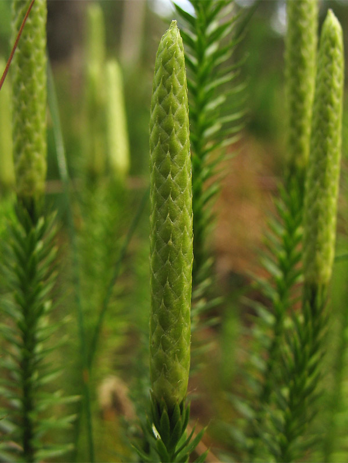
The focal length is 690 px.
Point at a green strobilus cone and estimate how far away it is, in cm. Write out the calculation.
Location: (170, 224)
Endpoints: (170, 406), (173, 21)
Apparent span = sqrt((173 - 170)**2 + (406 - 21)**2) = 385 px
Physical span ~ 3.2 cm
Distance = focal length * physical span / apparent span = 690 * 3.2 / 385 = 5.7 cm
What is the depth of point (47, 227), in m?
0.081
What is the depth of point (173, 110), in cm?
5.6
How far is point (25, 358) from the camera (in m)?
0.079
